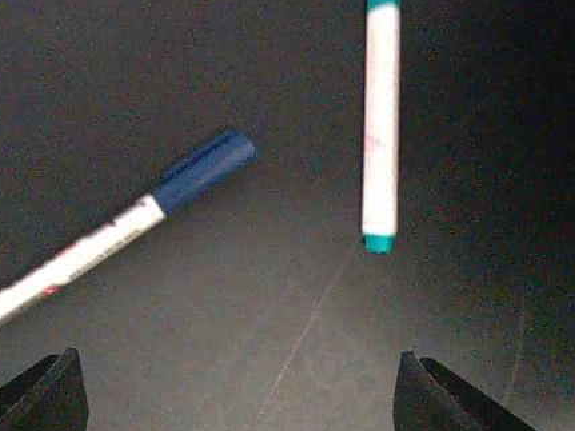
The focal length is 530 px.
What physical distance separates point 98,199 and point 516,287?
0.170 m

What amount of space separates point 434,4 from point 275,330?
0.143m

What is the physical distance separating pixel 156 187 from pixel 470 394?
0.139 m

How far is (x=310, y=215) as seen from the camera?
0.205 meters

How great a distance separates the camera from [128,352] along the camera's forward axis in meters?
0.195

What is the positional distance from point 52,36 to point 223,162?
8.0 cm

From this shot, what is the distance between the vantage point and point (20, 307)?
0.593ft

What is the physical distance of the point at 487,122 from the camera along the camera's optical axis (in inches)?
8.55

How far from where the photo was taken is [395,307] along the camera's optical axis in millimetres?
212

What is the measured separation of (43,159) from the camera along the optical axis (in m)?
0.187

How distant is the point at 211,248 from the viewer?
0.199 meters

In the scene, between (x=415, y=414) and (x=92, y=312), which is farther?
(x=92, y=312)

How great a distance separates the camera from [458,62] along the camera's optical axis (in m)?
0.214

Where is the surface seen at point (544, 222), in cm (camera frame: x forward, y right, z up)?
(22.2, 10.4, -0.3)

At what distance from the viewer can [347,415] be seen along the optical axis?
0.690 ft

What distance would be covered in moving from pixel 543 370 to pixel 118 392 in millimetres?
171

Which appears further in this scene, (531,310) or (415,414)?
(531,310)

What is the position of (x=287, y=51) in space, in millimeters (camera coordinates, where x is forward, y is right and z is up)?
(202, 0, 64)

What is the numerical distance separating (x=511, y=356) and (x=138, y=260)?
15.4 cm

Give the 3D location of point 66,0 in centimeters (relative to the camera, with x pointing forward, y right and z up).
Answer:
(18.7, -8.3, 8.1)
